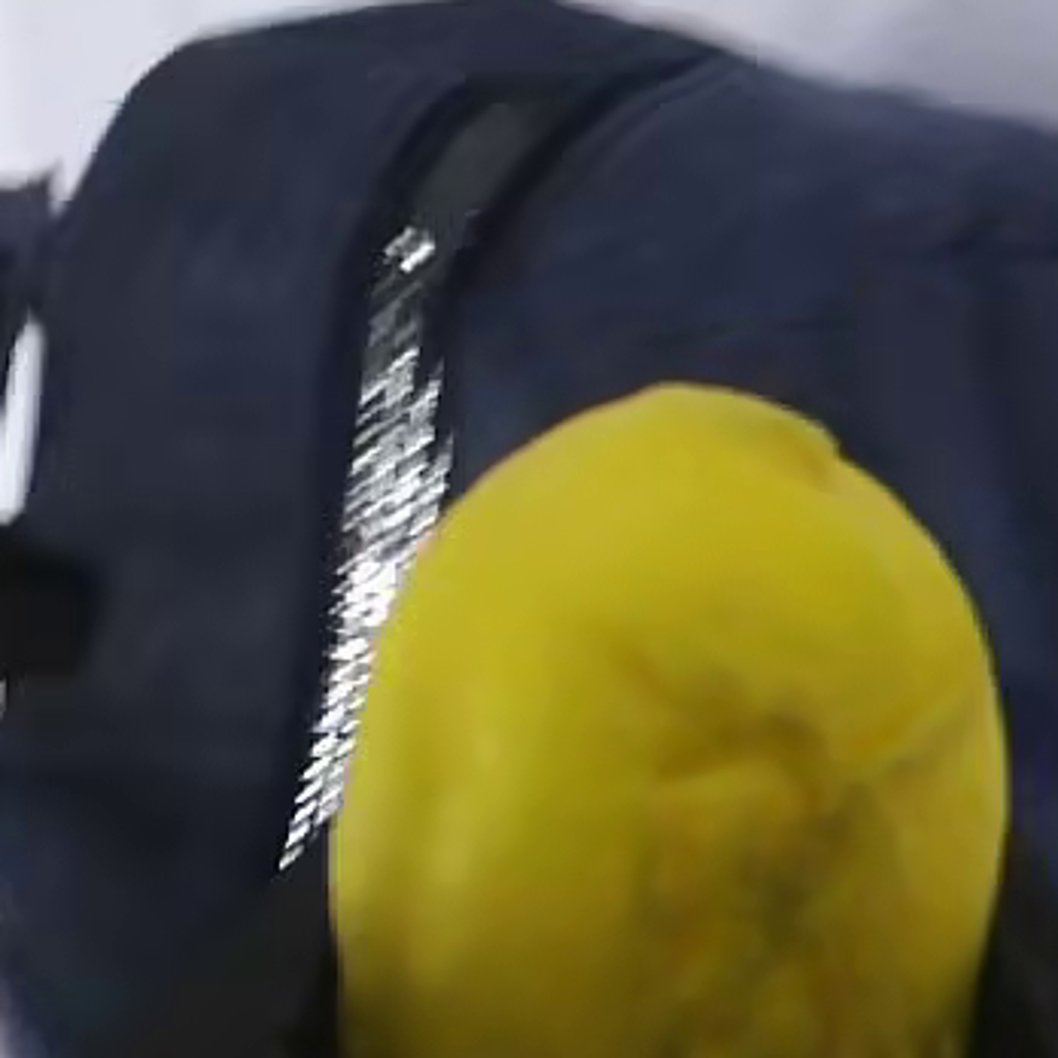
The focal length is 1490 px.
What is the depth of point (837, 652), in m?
0.09
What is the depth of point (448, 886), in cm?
8.7
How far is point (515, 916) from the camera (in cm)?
8.7
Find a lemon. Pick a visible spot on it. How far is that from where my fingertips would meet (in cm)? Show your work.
Where the fingertips would meet: at (652, 896), depth ≈ 12.1 cm
Lemon: at (670, 834), depth ≈ 8.8 cm
Ahead = object depth - fingertip depth = 8.8 - 12.1 = -3.3 cm
Right of the fingertips ≈ 0.1 cm
Down from the fingertips ≈ -1.1 cm
Distance = √(ahead² + right² + down²) = √((-3.3)² + 0.1² + (-1.1)²) = 3.5 cm
